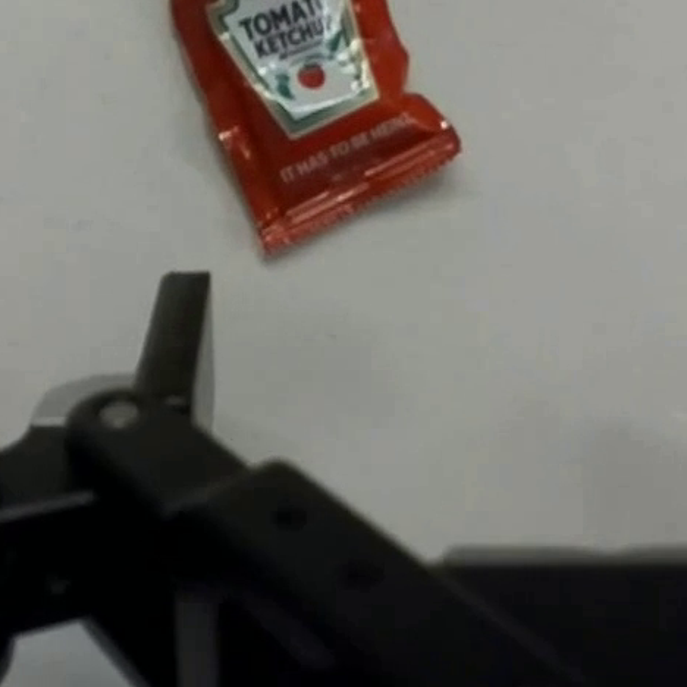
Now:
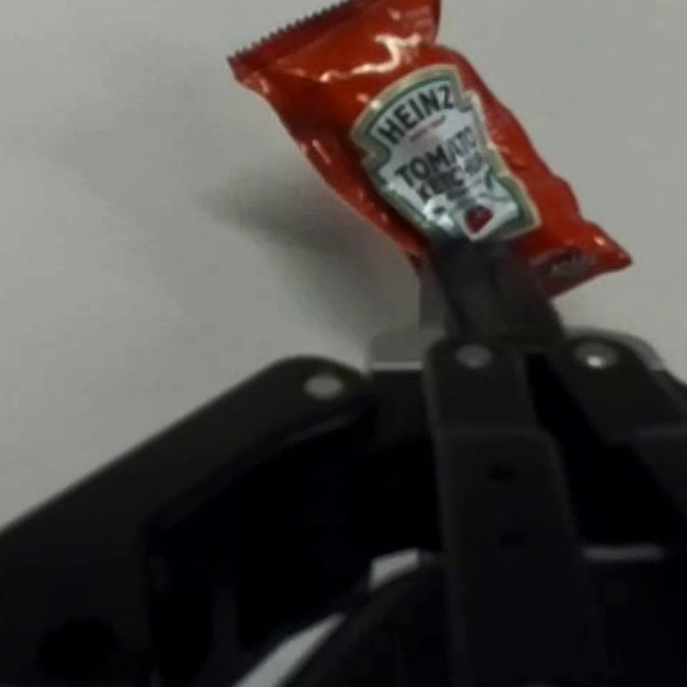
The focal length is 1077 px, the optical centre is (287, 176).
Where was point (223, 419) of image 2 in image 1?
on the gripper
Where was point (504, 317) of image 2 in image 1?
on the gripper
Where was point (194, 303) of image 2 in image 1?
[10, 169]
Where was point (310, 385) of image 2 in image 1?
on the gripper
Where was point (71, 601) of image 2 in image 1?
on the gripper
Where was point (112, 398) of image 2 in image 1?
out of view
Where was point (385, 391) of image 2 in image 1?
on the gripper
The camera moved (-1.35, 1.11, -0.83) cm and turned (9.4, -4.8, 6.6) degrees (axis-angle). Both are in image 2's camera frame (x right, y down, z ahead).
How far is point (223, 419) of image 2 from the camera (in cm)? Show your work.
Match in image 1: it moves with the camera, so can't triangulate
Estimated depth ≈ 11.4 cm
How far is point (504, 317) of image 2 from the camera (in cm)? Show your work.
Match in image 1: it moves with the camera, so can't triangulate
Estimated depth ≈ 14.1 cm
